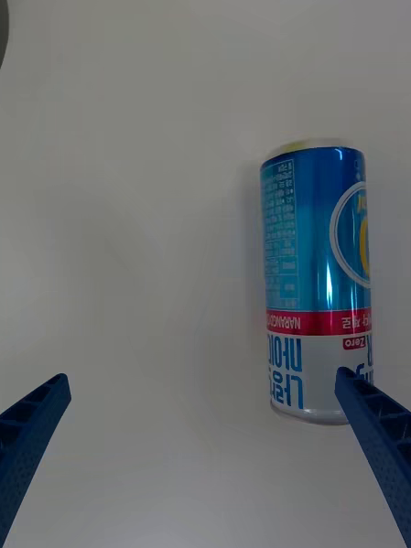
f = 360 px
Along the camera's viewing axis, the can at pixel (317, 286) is 0.165 m out.
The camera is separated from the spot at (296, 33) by 0.220 m.
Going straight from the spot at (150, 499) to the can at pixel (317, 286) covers 0.162 m.
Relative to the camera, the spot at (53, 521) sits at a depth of 0.220 m.
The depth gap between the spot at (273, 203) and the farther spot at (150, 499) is 0.035 m.
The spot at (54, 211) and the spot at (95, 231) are 0.030 m apart.
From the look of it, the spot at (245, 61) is 0.222 m from the camera.
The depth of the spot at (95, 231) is 0.227 m.
